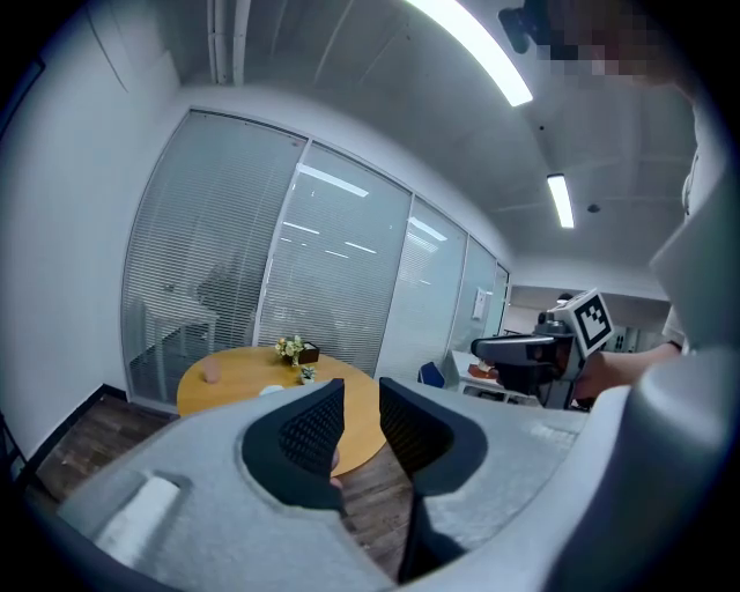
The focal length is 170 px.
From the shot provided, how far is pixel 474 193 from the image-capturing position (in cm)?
246.1

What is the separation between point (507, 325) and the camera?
3650 mm

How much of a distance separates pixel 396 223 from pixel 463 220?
134.8 cm

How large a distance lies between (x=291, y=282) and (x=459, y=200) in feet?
8.284

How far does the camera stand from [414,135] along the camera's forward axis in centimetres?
173.9

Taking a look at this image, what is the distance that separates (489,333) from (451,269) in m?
2.097

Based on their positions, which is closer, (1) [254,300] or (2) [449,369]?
(1) [254,300]

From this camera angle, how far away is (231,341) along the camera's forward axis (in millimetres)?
1054

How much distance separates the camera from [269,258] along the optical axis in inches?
44.55

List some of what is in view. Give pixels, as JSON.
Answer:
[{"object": "pouch", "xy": [268, 391]}]

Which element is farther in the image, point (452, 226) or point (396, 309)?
point (452, 226)

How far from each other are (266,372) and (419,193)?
215.0 centimetres

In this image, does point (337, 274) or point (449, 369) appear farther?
point (449, 369)

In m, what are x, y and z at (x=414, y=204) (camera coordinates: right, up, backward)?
(0.513, 1.002, -1.766)

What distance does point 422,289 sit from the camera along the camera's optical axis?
1.924 metres

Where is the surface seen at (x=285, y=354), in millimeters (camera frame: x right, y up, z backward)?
(-475, -343, -918)

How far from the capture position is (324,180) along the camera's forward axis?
126.4 centimetres

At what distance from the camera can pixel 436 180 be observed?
6.452 feet
